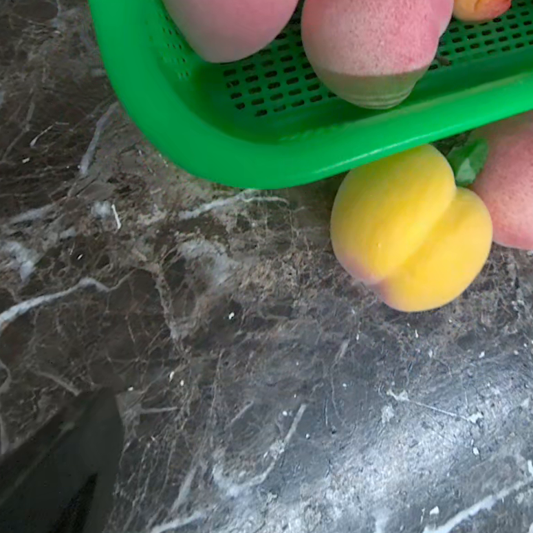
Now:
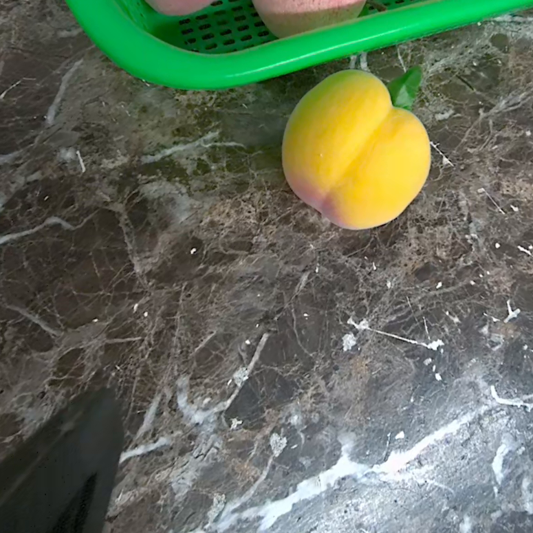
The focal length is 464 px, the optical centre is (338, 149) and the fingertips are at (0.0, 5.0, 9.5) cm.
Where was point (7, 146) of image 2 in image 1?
[38, 199]
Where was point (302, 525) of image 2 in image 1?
out of view
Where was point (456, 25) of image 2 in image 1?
[530, 108]
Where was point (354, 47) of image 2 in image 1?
[421, 140]
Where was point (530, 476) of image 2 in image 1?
out of view
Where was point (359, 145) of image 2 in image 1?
[419, 237]
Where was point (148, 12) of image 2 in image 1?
[190, 61]
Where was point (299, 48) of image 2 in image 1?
[359, 143]
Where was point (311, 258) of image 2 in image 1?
[352, 325]
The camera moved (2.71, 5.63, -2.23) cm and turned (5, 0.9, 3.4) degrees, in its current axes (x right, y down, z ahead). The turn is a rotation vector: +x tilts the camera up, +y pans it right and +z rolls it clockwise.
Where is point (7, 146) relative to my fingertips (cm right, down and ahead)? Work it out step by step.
Same point in image 1: (38, 199)
Lens distortion: small
Without the rotation = (38, 199) rotated by (-5, -0.9, -3.4) degrees = (28, 260)
Disparity in y = 260 - 146 = 114 px
Pixels from centre = 260 - 149 = 111 px
Depth = (focal length · move down - pixels from centre · move ahead) / disparity = (464 · 5.63 - 111 · (-2.23)) / 114 = (2612.32 - (-247.53)) / 114 = 2859.85 / 114 = 25.1 cm
Right of the camera = (x - centre x) · depth / focal length = (7 - 338) · 25.1 / 464 = -17.9 cm
Down from the camera = (y - centre y) · depth / focal length = (146 - 149) · 25.1 / 464 = -0.2 cm
From the fingertips = (right, down, depth) - fingertips = (-17.9, -0.2, 25.1) - (0.0, 5.0, 9.5) = (-17.9, -5.2, 15.6) cm
If I closed now, would that point be between the fingertips? no
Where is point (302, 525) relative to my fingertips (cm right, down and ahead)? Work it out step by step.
Same point in image 1: out of view, so can't triangulate
Depth ≈ 24.8 cm
Right of the camera ≈ -2.0 cm
Down from the camera ≈ 18.9 cm
From the fingertips = (right, down, depth) - fingertips = (-2.0, 18.9, 24.8) - (0.0, 5.0, 9.5) = (-2.0, 13.9, 15.3) cm
If I closed now, would that point be between the fingertips? no
